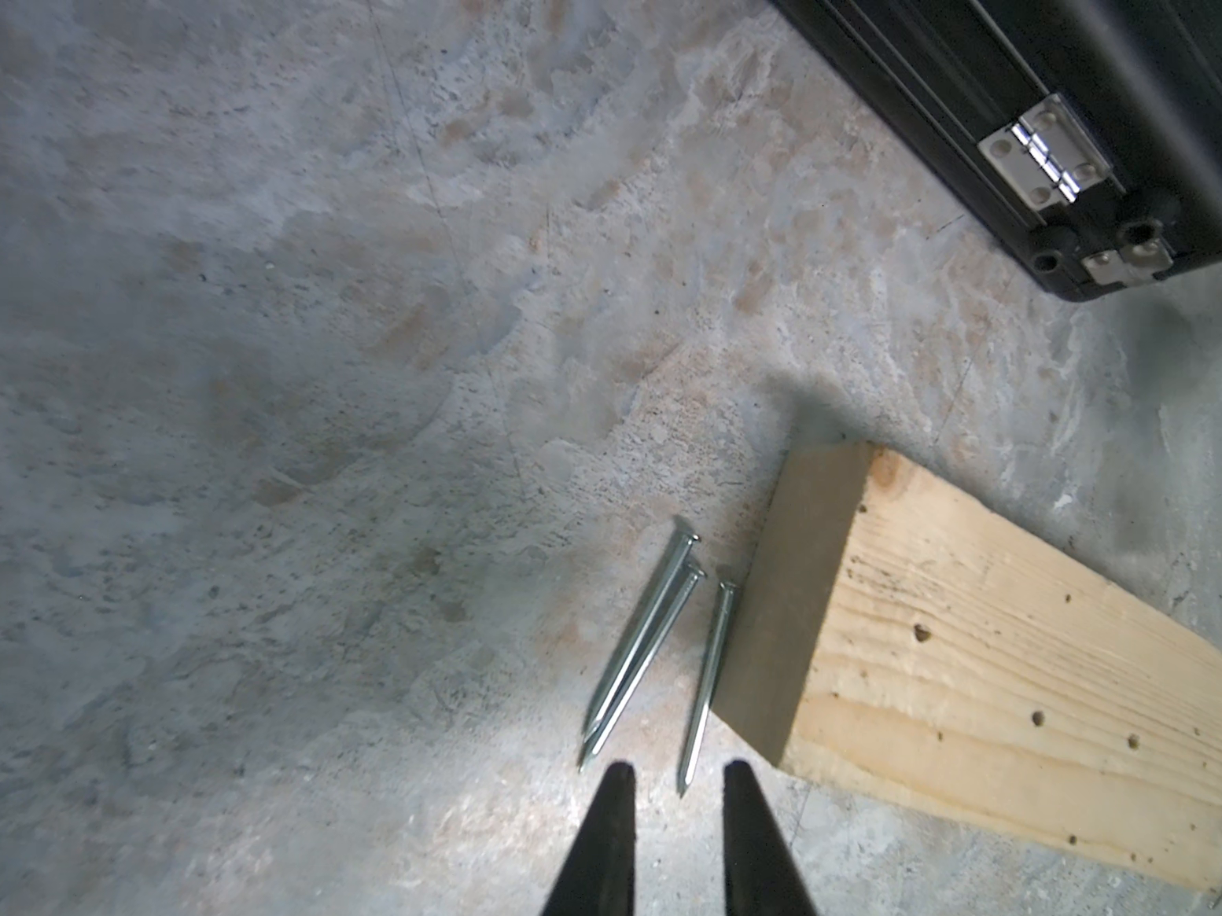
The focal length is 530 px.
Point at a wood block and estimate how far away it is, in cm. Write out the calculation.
Pixel: (951, 676)
Endpoints: (958, 819), (1037, 539)
Span in pixels = √((1037 − 958)² + (819 − 539)²) = 291 px
Real span ≈ 7.7 cm
Depth = focal length × real span ÷ span in pixels = 530 × 7.7 ÷ 291 = 14.0 cm
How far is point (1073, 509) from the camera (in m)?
0.224
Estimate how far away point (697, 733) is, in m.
0.154
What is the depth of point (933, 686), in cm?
13.9
